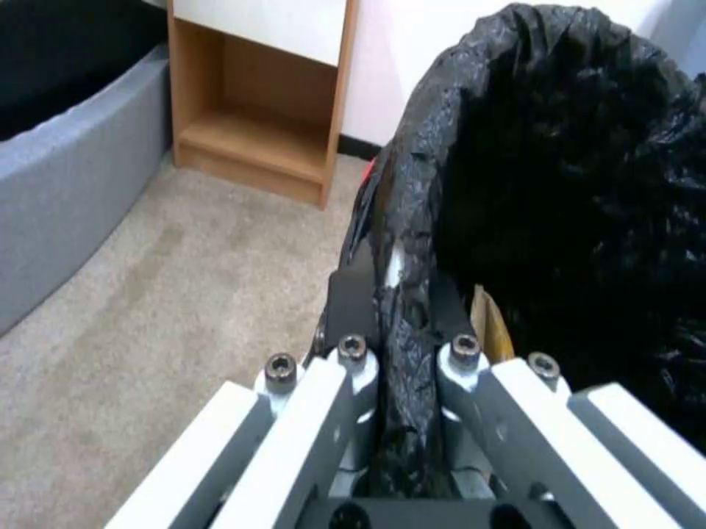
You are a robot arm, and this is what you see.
[request] How far into the scene is the trash bin at x=559, y=148, counting from the camera, in meters? Return JSON.
[reply] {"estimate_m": 0.190}
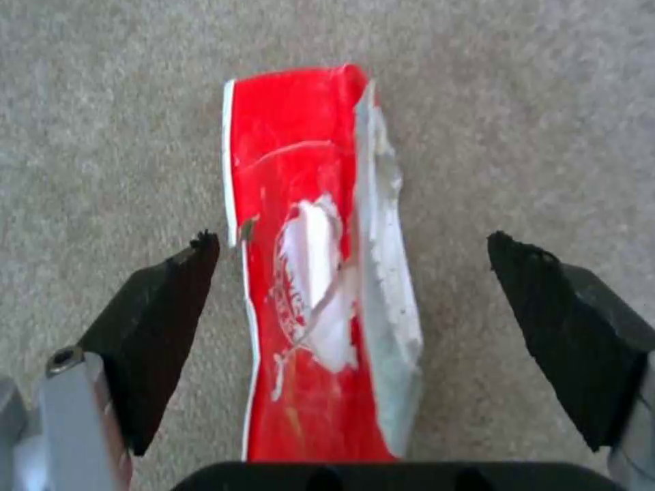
[request] How far into the scene is the packet at x=307, y=273, counting from the camera, in meters? Return JSON.
[reply] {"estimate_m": 0.133}
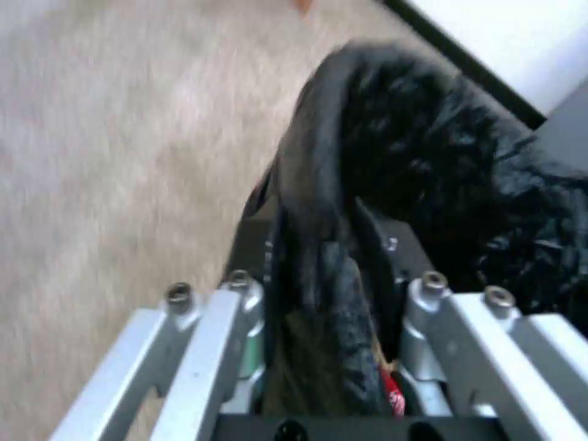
[request] How far into the scene is the surface at x=54, y=77, counting from the camera, in meters? Return JSON.
[reply] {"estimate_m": 0.399}
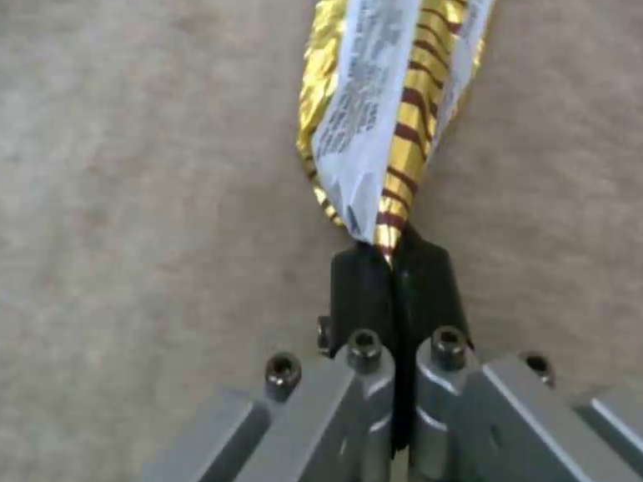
[request] How far into the scene is the surface at x=167, y=160, counting from the camera, in meters? Return JSON.
[reply] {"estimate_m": 0.138}
